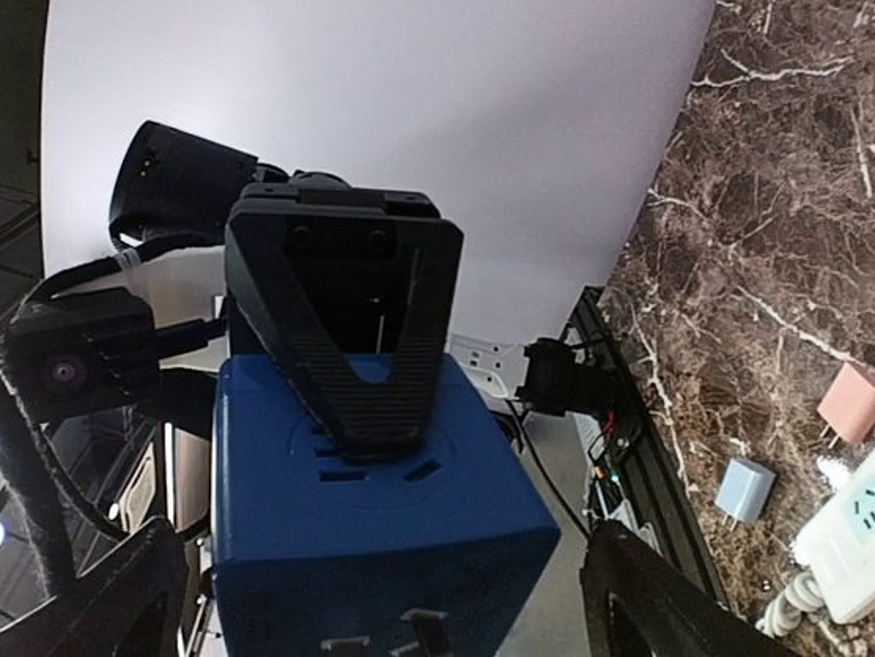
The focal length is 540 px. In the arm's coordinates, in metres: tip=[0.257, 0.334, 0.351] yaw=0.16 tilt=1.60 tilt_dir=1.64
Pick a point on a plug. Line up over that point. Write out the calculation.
Plug: pixel (748, 482)
Spot straight below the gripper: right of the image
Offset right in the image ≈ -0.099 m
Offset up in the image ≈ 0.195 m
Image right, in the arm's axes = (cos(yaw), sin(yaw)) = (cos(0.16), sin(0.16)) = (0.987, 0.159)
Image up, in the arm's axes = (-sin(yaw), cos(yaw)) = (-0.159, 0.987)
Move = offset right × image right + offset up × image up = -0.099 × (0.987, 0.159) + 0.195 × (-0.159, 0.987) = (-0.129, 0.177) m
Target = tip + move = (0.257, 0.334) + (-0.129, 0.177) = (0.128, 0.511) m
Distance to move = √((-0.129)² + 0.177²) = 0.219 m
Lined up before the move (within 0.02 m)? 0.219 ≥ 0.02, so no
